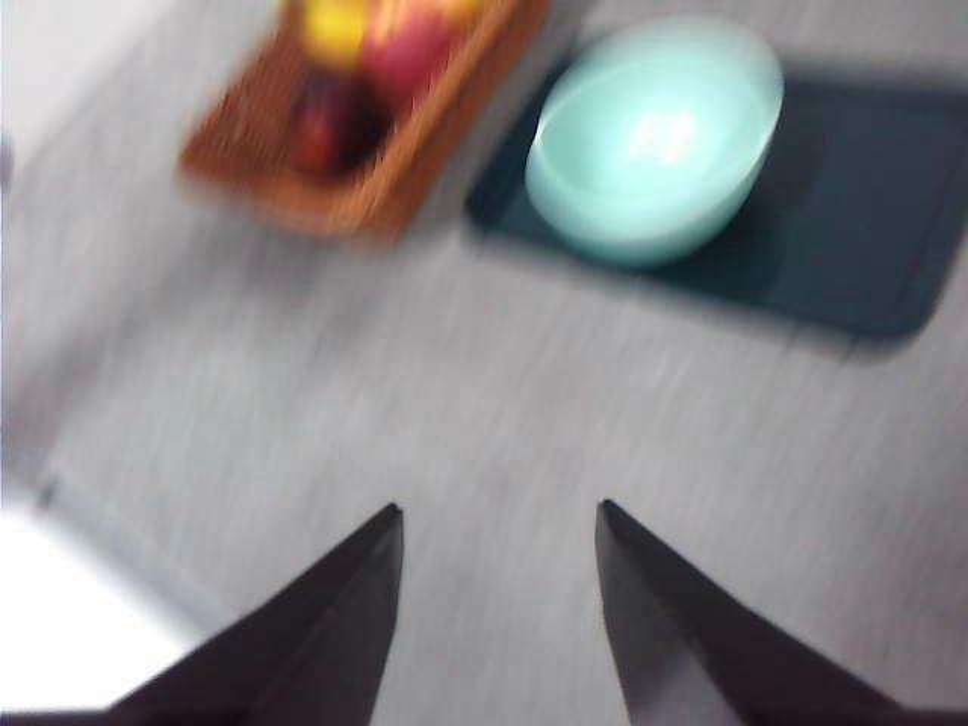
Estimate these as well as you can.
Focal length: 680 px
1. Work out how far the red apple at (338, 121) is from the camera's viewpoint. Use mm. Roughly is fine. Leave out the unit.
462
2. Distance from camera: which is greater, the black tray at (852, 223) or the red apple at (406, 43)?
red apple
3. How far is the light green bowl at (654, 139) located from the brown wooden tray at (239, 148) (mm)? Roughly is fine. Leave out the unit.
303
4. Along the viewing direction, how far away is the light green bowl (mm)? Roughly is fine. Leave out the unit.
403
